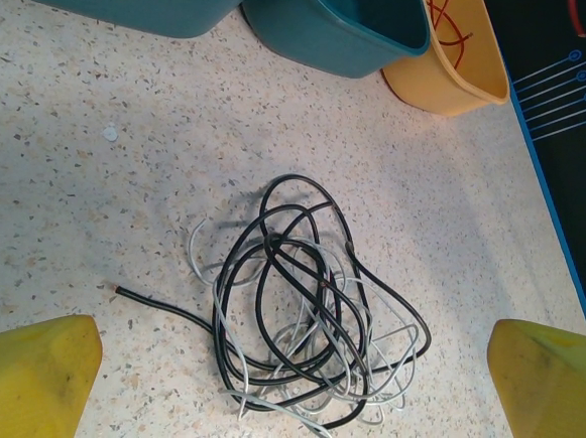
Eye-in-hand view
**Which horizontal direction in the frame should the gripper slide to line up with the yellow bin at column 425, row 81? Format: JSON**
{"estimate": "right"}

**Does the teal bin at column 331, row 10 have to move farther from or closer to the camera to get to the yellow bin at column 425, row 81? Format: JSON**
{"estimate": "farther"}

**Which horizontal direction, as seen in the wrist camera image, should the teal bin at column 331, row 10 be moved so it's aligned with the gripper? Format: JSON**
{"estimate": "left"}

